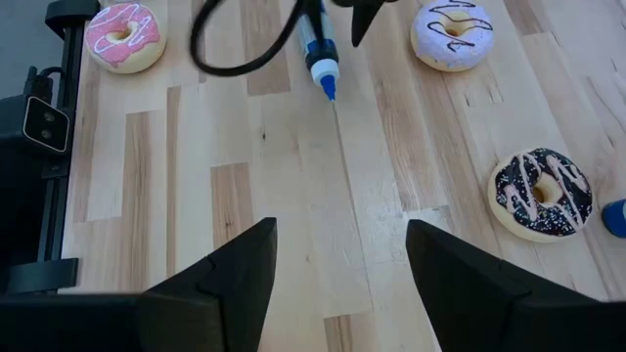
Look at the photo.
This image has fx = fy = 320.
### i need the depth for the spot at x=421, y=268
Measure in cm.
~9.4 cm

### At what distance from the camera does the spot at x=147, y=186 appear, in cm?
~31.0 cm

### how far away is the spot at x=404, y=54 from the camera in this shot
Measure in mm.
~352 mm

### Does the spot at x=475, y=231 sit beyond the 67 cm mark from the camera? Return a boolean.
false

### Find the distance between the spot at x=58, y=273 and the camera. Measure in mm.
~278 mm

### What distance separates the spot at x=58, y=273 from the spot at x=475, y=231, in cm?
~37.7 cm

